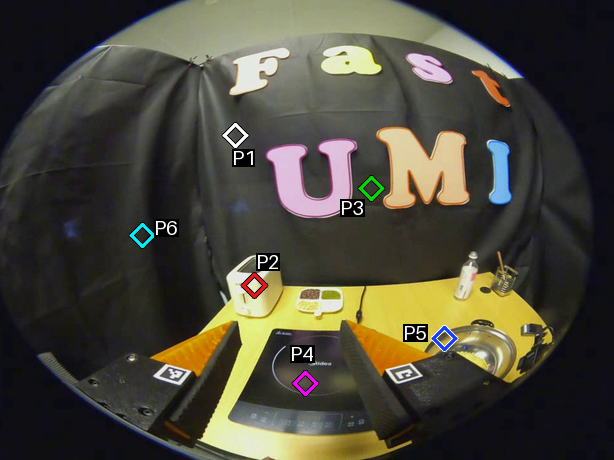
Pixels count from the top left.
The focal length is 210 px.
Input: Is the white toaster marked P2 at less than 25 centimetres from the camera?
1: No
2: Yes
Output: 1
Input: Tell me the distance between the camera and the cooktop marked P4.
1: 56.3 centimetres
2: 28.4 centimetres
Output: 2
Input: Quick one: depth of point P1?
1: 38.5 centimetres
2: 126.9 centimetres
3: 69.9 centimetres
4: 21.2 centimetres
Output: 3
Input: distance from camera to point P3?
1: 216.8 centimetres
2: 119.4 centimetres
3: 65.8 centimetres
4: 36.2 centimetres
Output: 3
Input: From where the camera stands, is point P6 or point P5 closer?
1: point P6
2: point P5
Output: 2
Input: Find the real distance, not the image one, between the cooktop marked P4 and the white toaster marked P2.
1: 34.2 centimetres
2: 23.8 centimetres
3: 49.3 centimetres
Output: 1
